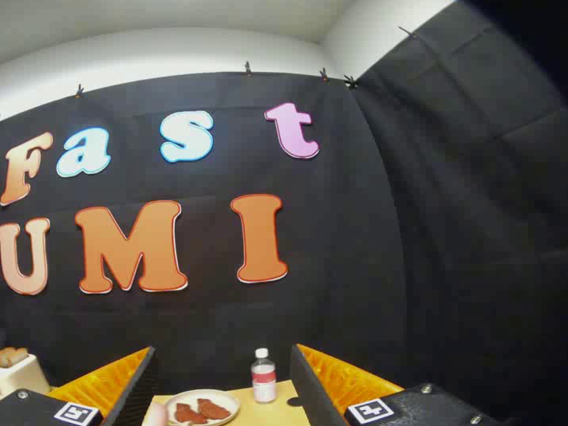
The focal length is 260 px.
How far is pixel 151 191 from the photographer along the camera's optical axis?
727 millimetres

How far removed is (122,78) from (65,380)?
1486mm

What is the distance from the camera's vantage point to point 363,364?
29.09 inches

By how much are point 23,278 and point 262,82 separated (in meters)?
1.27

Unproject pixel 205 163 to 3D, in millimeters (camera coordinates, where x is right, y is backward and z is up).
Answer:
(-245, -804, 189)

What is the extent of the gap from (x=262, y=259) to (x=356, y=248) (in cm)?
32.3

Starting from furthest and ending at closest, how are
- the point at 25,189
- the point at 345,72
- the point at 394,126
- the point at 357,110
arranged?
the point at 345,72
the point at 357,110
the point at 394,126
the point at 25,189

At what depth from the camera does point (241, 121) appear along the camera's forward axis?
89.1cm

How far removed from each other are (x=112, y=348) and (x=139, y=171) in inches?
25.63

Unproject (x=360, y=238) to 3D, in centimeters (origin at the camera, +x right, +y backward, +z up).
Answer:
(26.6, -86.4, -9.3)

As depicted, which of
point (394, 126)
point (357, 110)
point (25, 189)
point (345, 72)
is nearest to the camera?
point (25, 189)

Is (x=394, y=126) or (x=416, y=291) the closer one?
(x=416, y=291)

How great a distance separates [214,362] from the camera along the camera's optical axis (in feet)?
2.06

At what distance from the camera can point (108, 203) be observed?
0.68 m

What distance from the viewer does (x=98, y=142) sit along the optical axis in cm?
72.7

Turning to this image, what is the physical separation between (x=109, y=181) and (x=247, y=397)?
0.85m

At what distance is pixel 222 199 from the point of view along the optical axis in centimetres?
78.2

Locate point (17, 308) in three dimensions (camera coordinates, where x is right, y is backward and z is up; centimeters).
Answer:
(-87.4, -46.6, -34.7)

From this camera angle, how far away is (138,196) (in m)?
0.71

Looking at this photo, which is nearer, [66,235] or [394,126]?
[66,235]

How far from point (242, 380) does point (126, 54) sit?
5.937 feet

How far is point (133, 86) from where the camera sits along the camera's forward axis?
83.0cm
